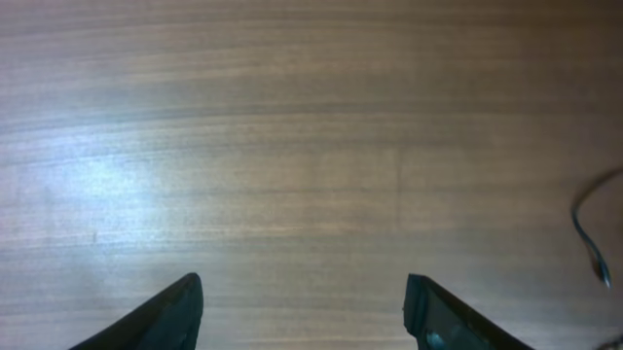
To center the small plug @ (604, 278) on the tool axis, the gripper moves 34.1 cm to the right and 18.9 cm down.
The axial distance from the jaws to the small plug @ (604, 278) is 21.0 cm.
